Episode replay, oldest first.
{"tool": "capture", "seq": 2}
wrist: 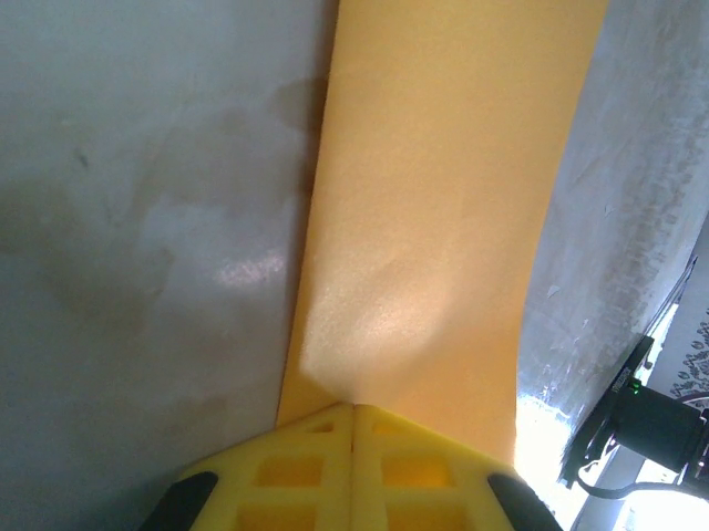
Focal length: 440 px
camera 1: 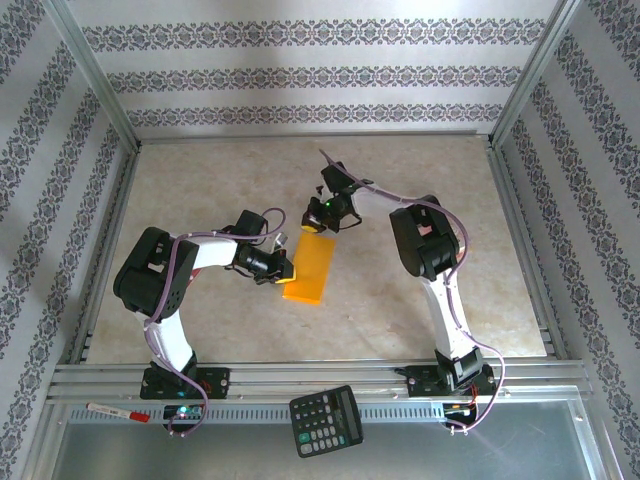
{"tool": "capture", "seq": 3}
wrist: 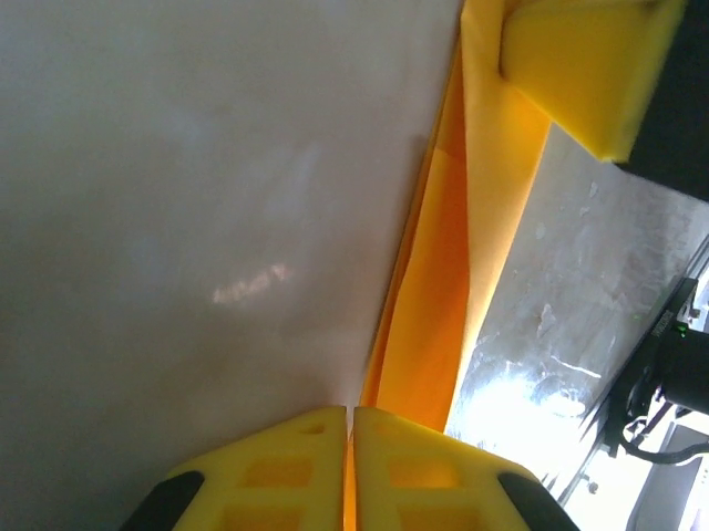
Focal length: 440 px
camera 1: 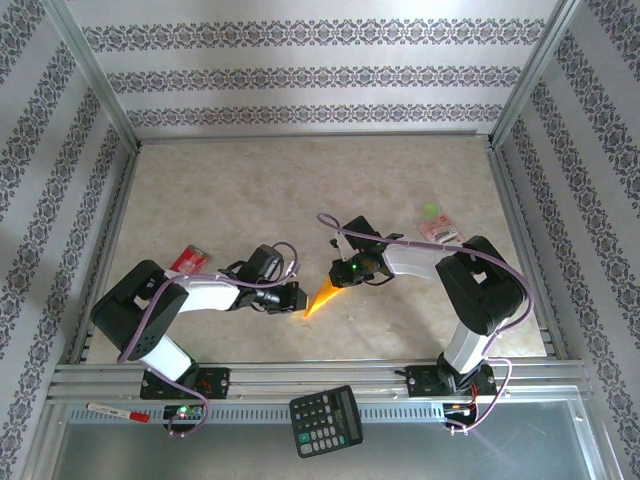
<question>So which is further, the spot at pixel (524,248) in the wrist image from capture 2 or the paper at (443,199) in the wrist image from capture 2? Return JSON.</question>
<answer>{"value": "spot at pixel (524,248) in the wrist image from capture 2"}</answer>
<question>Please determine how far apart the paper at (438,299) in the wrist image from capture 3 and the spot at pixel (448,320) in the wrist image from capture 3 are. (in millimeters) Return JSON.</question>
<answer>{"value_mm": 7}</answer>
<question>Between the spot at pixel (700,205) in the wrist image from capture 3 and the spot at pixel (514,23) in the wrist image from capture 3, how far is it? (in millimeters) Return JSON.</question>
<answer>{"value_mm": 382}</answer>
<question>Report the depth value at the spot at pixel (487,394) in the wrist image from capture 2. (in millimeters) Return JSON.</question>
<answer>{"value_mm": 143}</answer>
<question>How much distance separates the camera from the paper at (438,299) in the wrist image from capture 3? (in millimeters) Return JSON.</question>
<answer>{"value_mm": 108}</answer>
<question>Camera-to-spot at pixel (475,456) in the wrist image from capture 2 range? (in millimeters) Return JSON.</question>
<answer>{"value_mm": 69}</answer>
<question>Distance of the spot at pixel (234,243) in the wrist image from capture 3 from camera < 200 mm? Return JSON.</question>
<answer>{"value": true}</answer>
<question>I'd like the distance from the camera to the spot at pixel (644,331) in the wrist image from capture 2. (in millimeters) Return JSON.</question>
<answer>{"value_mm": 453}</answer>
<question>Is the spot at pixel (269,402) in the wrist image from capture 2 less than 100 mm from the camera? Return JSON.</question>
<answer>{"value": true}</answer>
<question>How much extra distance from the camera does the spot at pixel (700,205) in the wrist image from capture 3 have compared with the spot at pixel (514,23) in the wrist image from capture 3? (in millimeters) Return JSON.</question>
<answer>{"value_mm": 273}</answer>
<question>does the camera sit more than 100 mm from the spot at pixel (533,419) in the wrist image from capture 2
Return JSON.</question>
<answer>{"value": true}</answer>
